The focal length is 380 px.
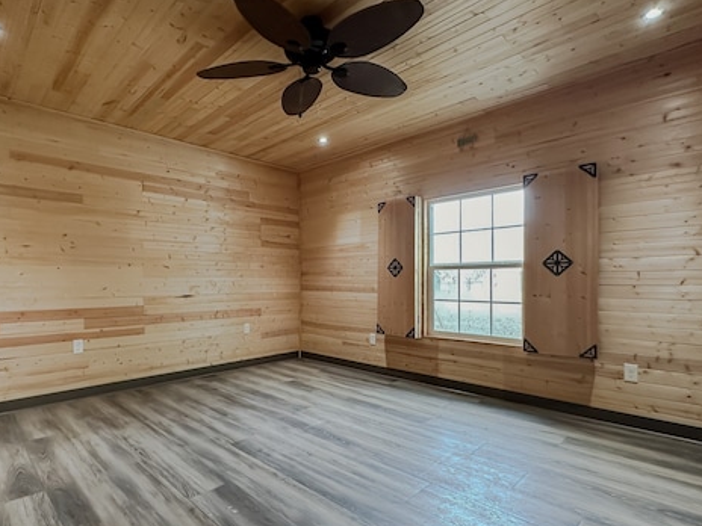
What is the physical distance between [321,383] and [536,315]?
2.32 metres

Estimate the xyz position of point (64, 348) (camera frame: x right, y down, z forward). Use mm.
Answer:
(-2873, 859, 3445)

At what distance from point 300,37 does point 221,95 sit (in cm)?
146

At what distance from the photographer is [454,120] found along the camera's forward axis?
14.0 ft

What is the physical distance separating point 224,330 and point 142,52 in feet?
10.7

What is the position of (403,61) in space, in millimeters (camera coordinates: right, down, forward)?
(368, -1528, 3049)

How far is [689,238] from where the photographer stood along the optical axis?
319 cm

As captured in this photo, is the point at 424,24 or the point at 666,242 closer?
the point at 424,24

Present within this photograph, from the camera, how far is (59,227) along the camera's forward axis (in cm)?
350

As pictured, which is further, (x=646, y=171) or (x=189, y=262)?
(x=189, y=262)

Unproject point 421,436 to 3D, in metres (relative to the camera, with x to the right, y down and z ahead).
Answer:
(0.52, 1.35, 2.95)

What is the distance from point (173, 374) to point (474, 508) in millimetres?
3542

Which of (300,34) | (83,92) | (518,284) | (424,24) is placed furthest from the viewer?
(518,284)

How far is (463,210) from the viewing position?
443 cm

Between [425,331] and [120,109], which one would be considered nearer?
[120,109]

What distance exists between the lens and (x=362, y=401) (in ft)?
12.2

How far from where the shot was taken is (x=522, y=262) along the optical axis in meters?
3.87

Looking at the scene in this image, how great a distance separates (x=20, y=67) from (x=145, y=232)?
1.82 metres

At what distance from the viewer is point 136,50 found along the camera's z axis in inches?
106

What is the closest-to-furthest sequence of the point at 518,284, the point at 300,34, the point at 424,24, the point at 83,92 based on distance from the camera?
the point at 300,34, the point at 424,24, the point at 83,92, the point at 518,284

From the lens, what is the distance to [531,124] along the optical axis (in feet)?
12.8

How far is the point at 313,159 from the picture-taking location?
17.7 feet

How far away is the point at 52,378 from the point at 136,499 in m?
2.28
